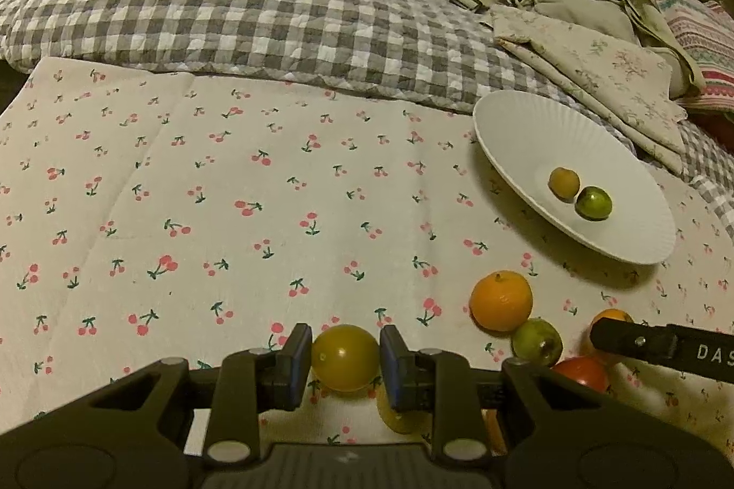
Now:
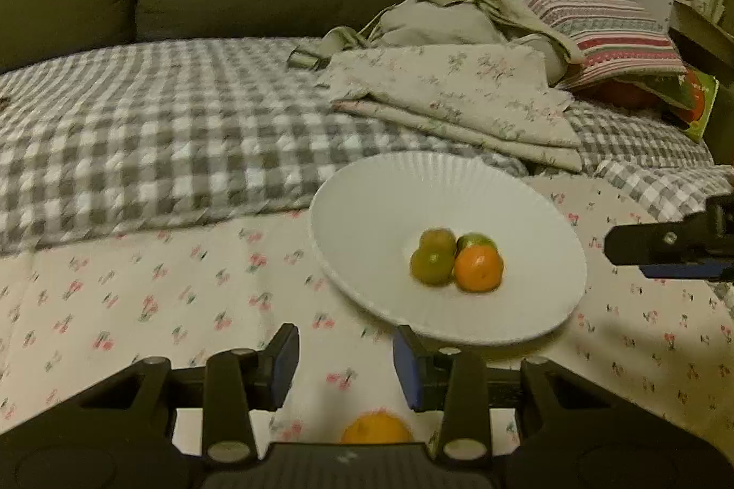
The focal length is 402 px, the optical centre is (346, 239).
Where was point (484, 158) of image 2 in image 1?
[608, 129]
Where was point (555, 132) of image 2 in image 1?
[667, 134]
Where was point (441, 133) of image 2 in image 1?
[578, 97]
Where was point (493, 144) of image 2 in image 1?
[616, 122]
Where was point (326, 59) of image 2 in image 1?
[485, 6]
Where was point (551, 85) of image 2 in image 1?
[671, 98]
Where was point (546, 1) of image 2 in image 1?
[684, 25]
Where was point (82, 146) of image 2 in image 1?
out of view
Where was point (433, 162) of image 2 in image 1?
[571, 116]
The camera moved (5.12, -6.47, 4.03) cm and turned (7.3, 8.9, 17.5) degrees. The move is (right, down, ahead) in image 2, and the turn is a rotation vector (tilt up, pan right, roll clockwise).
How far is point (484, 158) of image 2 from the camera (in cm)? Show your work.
Same point in image 1: (608, 129)
Lens distortion: too large to triangulate
Depth ≈ 38.3 cm
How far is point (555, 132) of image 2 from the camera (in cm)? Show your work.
Same point in image 1: (667, 134)
Lens distortion: too large to triangulate
Depth ≈ 42.1 cm
